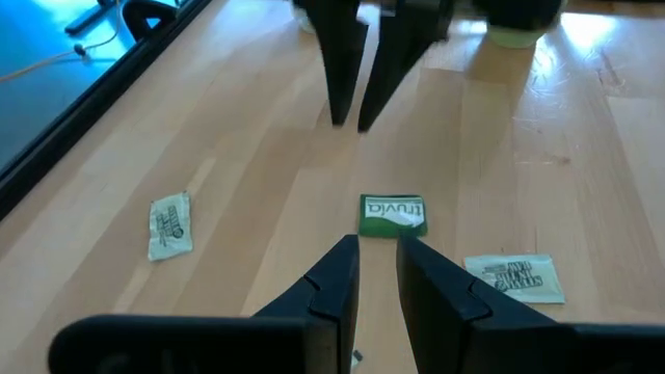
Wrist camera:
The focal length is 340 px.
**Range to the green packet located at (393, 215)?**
26.9 centimeters

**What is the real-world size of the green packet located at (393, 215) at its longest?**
5.3 centimeters

